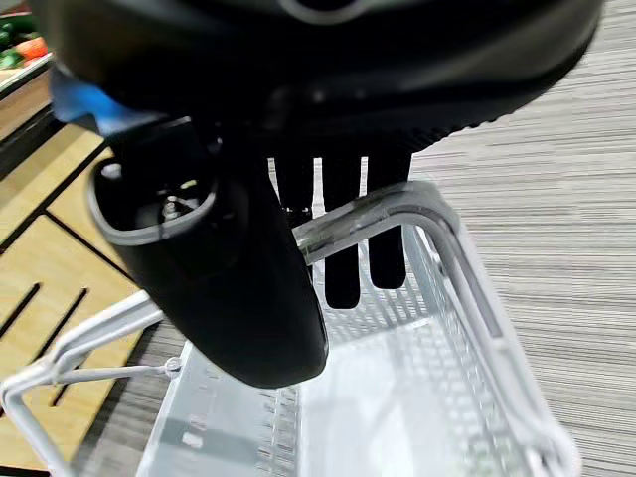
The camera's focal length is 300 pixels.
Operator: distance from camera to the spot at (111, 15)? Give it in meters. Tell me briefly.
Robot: From the viewpoint of this photo, the spot at (111, 15) is 0.039 meters away.
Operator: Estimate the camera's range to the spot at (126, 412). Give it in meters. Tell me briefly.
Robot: The spot at (126, 412) sits 0.795 meters from the camera.
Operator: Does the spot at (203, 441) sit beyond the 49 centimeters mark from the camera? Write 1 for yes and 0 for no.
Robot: 0
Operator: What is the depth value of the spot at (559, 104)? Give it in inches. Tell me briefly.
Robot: The camera is separated from the spot at (559, 104) by 40.7 inches.
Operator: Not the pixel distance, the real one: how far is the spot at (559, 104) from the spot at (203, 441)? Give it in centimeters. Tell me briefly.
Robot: Between the spot at (559, 104) and the spot at (203, 441), the distance is 138.1 centimeters.
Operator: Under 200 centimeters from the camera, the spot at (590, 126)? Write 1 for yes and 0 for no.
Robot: 1
